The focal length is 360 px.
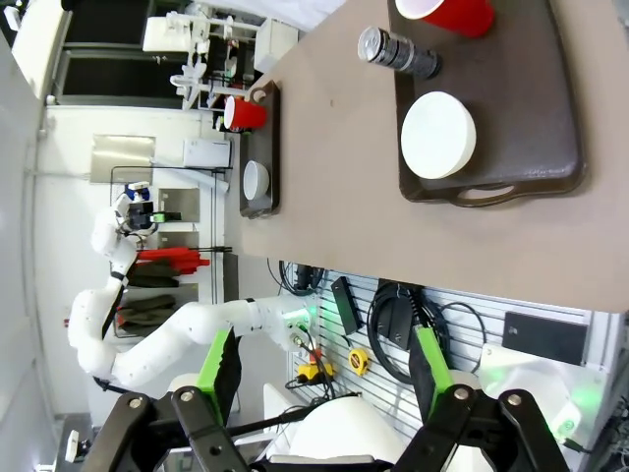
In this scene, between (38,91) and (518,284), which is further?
(38,91)

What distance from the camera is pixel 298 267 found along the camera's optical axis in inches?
42.93

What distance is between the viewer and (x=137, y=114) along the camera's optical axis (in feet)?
12.637

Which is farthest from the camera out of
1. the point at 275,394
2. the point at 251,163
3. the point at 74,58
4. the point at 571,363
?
the point at 74,58

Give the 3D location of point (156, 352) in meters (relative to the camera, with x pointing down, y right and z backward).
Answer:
(0.305, -0.450, -0.914)

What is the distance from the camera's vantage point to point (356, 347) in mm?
919

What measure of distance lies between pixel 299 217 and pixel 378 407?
0.523m

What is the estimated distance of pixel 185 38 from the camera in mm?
2603

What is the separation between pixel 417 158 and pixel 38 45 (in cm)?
467.4

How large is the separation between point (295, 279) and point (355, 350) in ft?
1.118

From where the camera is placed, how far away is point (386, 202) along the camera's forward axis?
591 mm

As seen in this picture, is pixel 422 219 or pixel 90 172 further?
pixel 90 172

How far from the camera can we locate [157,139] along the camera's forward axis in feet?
13.103

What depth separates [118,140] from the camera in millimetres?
3764

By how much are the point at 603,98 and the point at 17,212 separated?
451.6 cm

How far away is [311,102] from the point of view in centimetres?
79.8

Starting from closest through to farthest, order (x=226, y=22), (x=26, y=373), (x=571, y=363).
(x=571, y=363)
(x=226, y=22)
(x=26, y=373)

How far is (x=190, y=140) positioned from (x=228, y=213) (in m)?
1.034

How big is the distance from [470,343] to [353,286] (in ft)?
1.222

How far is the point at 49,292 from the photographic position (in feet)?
11.295

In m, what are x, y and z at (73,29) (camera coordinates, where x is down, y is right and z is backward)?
(-2.858, -3.200, -3.273)

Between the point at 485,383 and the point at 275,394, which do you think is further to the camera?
the point at 275,394

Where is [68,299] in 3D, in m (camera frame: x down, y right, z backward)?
(0.656, -2.987, -3.551)
